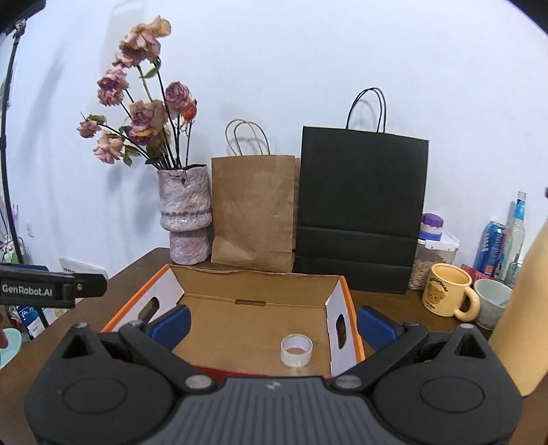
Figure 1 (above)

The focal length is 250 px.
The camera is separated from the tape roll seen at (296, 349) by 354mm.
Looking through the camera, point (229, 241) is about 620mm away.
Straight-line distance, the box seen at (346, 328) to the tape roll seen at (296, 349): 80mm.
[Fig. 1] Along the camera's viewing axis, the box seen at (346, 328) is 333mm out.
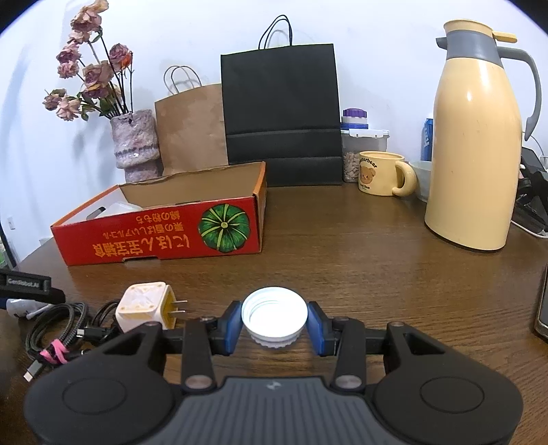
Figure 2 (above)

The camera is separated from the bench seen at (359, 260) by 272mm.
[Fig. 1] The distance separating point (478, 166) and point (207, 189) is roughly 686mm.
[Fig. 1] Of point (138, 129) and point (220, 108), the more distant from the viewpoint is point (220, 108).
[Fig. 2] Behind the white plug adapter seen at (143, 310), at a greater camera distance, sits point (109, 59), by 201mm.
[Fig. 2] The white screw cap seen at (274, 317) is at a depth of 136mm.
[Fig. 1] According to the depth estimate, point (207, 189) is 588mm from the camera.
